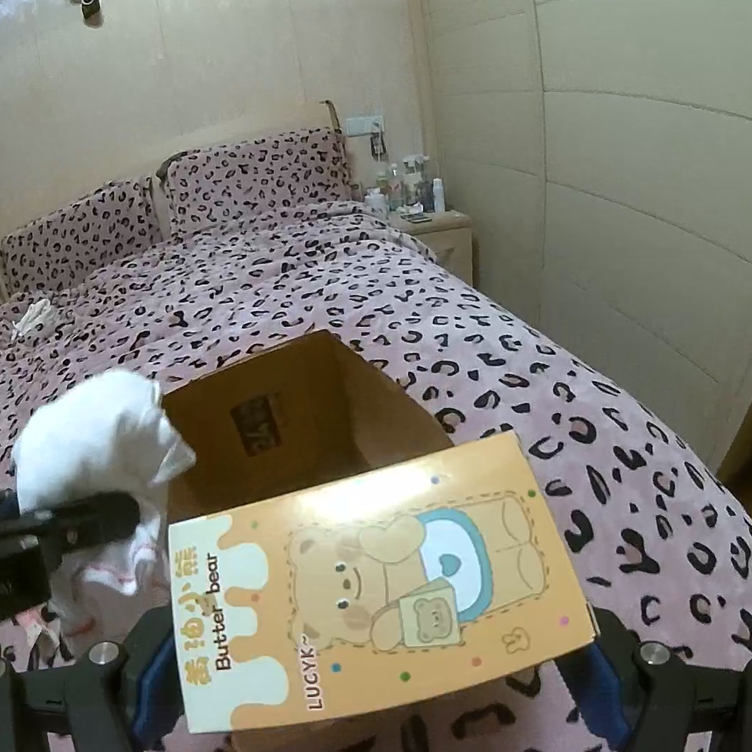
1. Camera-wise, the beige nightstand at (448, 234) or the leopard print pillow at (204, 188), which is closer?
The leopard print pillow
